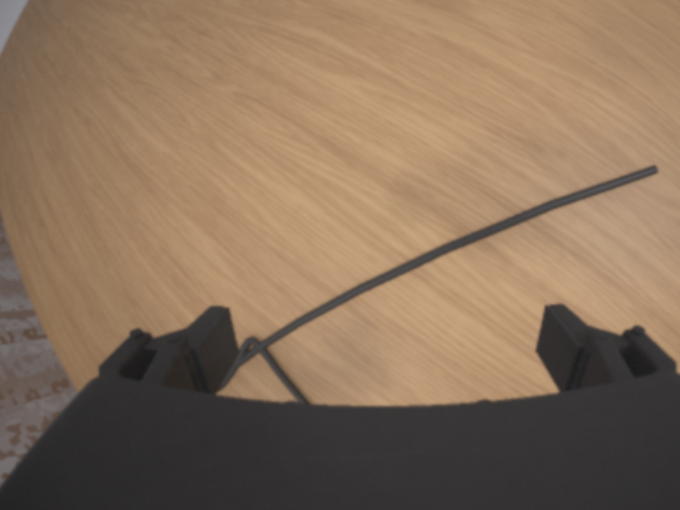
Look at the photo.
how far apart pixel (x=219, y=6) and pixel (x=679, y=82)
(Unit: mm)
440
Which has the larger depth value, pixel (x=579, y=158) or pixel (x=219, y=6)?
pixel (x=219, y=6)
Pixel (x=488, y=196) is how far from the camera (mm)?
220
